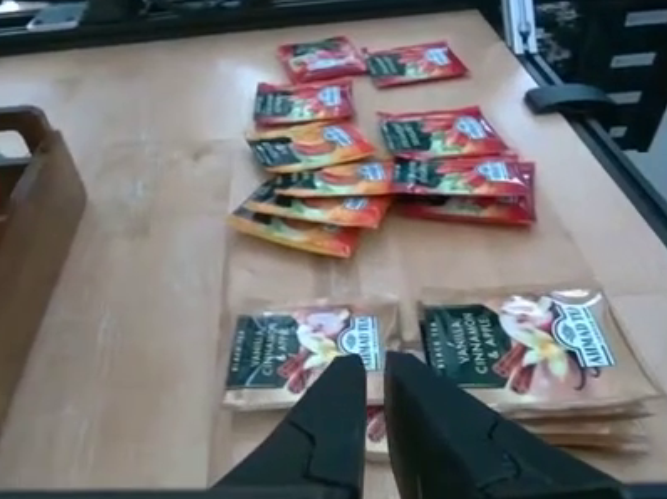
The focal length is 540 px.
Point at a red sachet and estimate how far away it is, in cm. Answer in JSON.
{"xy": [322, 59], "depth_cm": 46.4}
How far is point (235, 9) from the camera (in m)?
0.53
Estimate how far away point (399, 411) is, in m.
0.09
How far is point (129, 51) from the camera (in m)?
0.52
